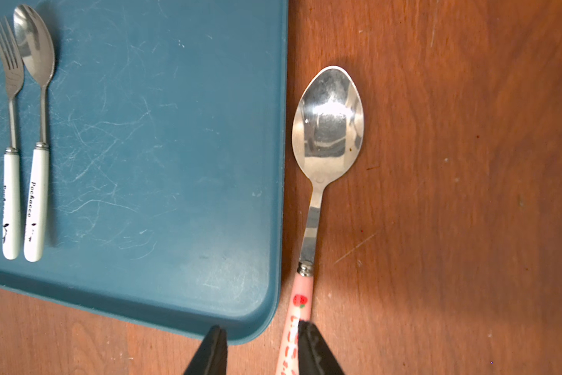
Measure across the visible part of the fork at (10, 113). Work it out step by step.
Actual size ≈ 18.0 cm
Edges: (5, 17), (18, 254)
Size in the image = √((18 - 5)² + (254 - 17)²) = 237 px
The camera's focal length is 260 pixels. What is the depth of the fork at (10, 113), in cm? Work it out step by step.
Depth = focal length · actual size / size in the image = 260 · 18.0 / 237 = 19.7 cm
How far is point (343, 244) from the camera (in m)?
0.134
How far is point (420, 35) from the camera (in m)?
0.120
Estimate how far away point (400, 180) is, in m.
0.124
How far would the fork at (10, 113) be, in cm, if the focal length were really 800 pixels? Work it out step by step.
Depth = focal length · actual size / size in the image = 800 · 18.0 / 237 = 60.8 cm
